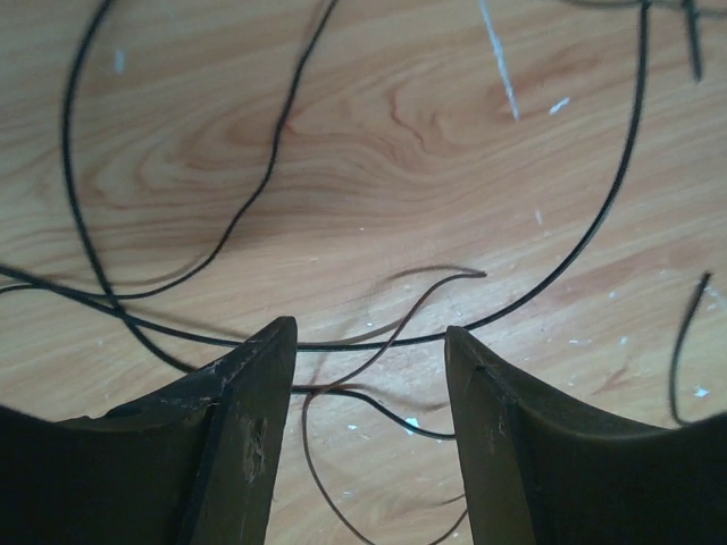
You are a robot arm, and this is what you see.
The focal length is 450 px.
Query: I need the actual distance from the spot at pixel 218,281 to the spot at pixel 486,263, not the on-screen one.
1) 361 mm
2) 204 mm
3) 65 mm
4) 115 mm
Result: 4
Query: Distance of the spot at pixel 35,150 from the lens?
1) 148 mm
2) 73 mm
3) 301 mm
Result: 1
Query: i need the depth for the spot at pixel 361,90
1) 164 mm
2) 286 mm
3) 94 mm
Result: 1
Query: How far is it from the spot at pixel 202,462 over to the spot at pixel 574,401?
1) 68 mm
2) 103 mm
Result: 1
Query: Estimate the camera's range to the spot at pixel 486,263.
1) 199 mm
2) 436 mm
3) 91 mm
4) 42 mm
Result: 1
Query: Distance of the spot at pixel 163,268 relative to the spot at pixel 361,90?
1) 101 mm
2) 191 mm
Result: 1
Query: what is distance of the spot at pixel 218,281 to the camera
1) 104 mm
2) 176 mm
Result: 2
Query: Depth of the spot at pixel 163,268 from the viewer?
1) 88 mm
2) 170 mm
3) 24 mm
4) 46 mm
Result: 2
